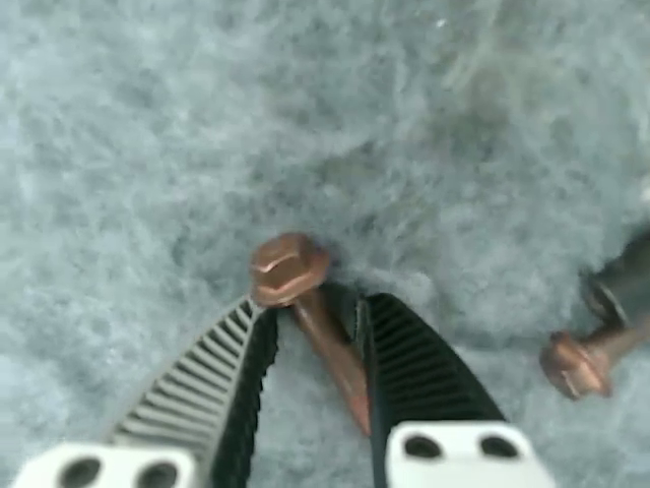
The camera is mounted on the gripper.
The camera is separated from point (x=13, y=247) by 10.6 cm.
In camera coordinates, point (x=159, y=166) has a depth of 10.2 cm.
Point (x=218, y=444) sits 7.8 cm from the camera.
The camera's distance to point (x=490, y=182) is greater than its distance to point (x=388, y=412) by 2.6 cm.
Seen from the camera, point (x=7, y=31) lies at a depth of 8.9 cm.
